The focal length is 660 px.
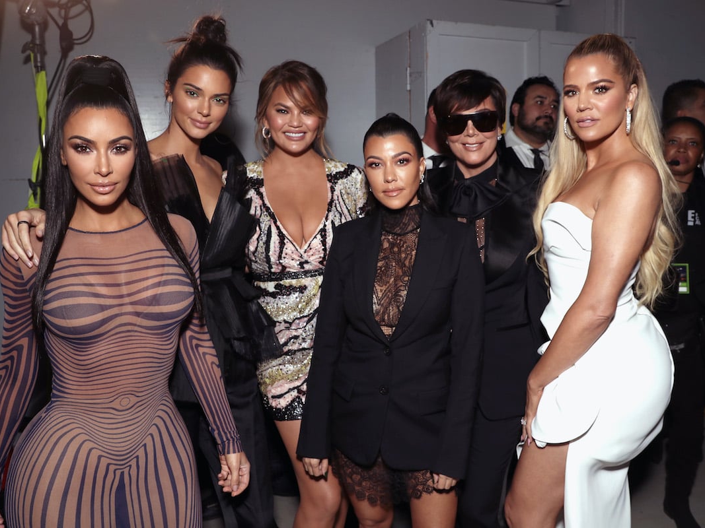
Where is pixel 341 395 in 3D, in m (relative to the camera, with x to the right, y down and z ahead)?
(-0.04, 0.44, 2.19)

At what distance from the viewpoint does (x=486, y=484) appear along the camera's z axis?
2.43 metres

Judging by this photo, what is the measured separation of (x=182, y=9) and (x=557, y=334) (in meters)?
3.63

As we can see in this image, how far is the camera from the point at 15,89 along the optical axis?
4153 millimetres

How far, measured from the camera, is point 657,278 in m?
2.09

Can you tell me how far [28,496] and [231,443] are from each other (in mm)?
517

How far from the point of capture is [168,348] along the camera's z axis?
1.69 m

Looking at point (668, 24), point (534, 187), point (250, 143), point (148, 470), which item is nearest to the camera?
point (148, 470)

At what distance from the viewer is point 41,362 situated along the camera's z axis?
1673mm

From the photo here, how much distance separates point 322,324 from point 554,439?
2.67 ft

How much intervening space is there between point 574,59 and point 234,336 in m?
1.52

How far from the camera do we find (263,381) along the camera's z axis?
2635 millimetres

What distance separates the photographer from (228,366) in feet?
8.57

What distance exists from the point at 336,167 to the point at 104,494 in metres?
1.63

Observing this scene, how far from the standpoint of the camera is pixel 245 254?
2611 millimetres

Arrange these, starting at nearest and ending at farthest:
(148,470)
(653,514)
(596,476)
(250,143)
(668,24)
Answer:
(148,470), (596,476), (653,514), (250,143), (668,24)

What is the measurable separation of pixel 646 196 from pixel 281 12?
141 inches

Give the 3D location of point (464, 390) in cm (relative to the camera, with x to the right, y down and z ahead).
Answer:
(35, 40, 207)

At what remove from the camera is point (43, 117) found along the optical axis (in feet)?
12.2

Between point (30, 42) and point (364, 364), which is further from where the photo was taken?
point (30, 42)

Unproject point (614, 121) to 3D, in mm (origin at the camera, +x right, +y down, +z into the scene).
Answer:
(761, -413, 1929)

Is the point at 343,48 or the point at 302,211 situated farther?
the point at 343,48

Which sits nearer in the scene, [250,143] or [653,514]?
[653,514]
